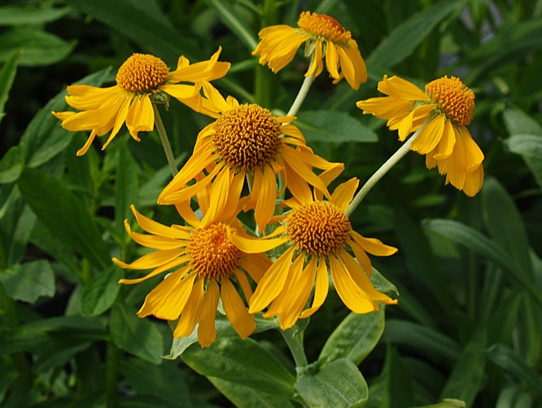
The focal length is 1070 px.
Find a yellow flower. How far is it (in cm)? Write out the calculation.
Location: (249, 160)
Edge pixels: (166, 186), (340, 163)
Apparent span = sqrt((340 - 166)^2 + (186 - 163)^2) = 176 px
Actual span ≈ 6.3 cm
Distance from the camera = focal length * actual span / apparent span = 1070 * 6.3 / 176 = 38.3 cm
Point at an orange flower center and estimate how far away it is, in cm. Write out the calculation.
Location: (318, 228)
Edge pixels: (286, 225), (351, 231)
Apparent span = sqrt((351 - 286)^2 + (231 - 225)^2) = 65 px
Actual span ≈ 2.3 cm
Distance from the camera = focal length * actual span / apparent span = 1070 * 2.3 / 65 = 37.9 cm
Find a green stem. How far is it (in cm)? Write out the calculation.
Location: (382, 172)
Edge pixels: (344, 212), (424, 125)
Apparent span = sqrt((424 - 344)^2 + (212 - 125)^2) = 118 px
Actual span ≈ 4.4 cm
Distance from the camera = focal length * actual span / apparent span = 1070 * 4.4 / 118 = 39.9 cm
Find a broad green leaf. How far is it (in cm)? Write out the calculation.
Location: (241, 365)
Edge pixels: (186, 348), (294, 380)
Apparent span = sqrt((294 - 186)^2 + (380 - 348)^2) = 113 px
Actual span ≈ 4.7 cm
Distance from the camera = focal length * actual span / apparent span = 1070 * 4.7 / 113 = 44.5 cm
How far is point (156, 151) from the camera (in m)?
0.592
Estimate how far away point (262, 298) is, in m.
0.364
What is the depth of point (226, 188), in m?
0.376
